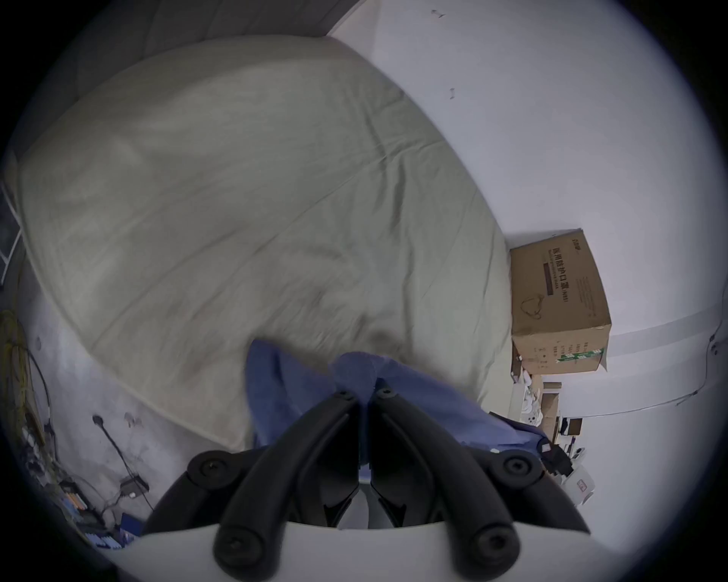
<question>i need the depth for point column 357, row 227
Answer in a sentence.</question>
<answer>The camera sees point column 357, row 227 at a depth of 31.7 cm.</answer>
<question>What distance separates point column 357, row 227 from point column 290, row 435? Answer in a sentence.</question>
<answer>A straight line from point column 357, row 227 to point column 290, row 435 would be 29.7 cm long.</answer>
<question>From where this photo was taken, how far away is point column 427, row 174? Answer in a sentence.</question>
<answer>Point column 427, row 174 appears at a camera distance of 52.2 cm.</answer>
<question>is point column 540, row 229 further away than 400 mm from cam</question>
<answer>Yep</answer>
